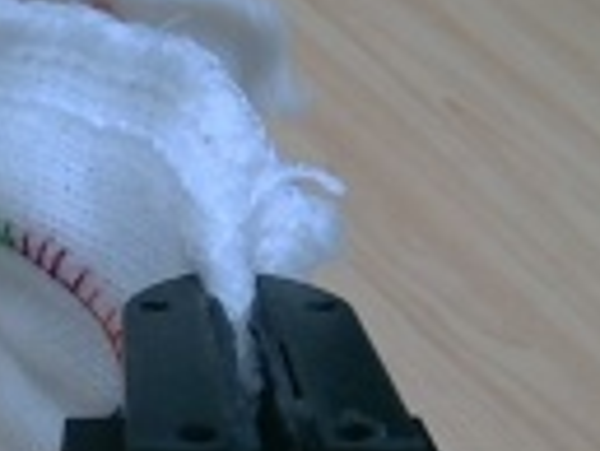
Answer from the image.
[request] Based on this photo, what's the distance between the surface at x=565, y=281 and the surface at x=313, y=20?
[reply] 12.6 cm.
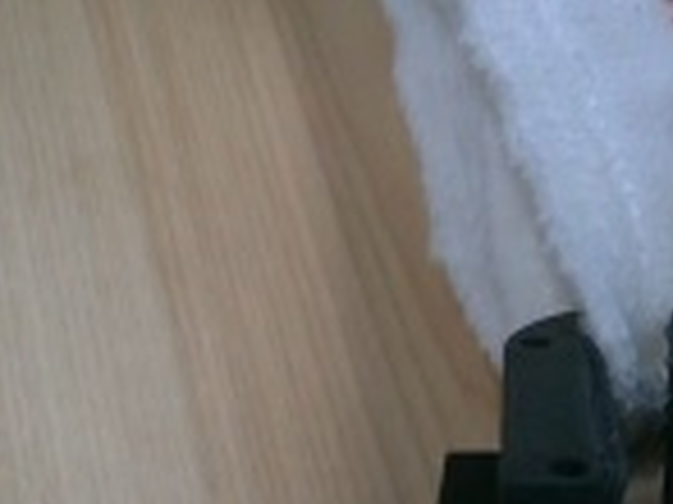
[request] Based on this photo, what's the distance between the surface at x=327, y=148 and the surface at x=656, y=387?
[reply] 7.4 cm.
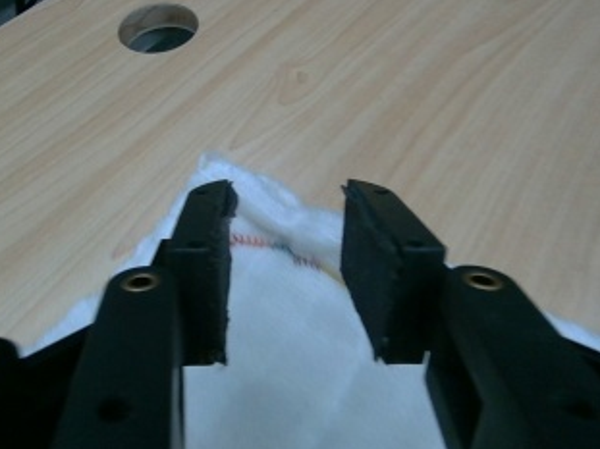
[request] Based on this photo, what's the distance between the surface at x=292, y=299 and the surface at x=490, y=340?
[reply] 10.8 cm.
